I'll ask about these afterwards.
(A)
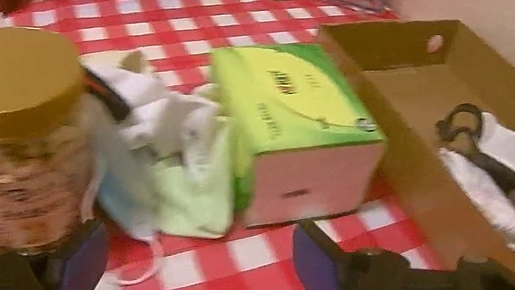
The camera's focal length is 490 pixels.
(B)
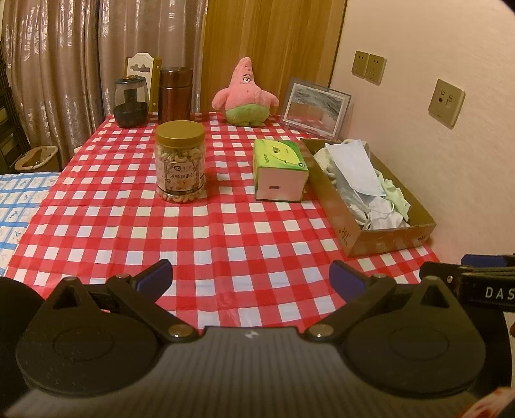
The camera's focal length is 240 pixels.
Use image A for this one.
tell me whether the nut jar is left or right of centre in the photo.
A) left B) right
A
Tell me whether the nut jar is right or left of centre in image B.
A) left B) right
A
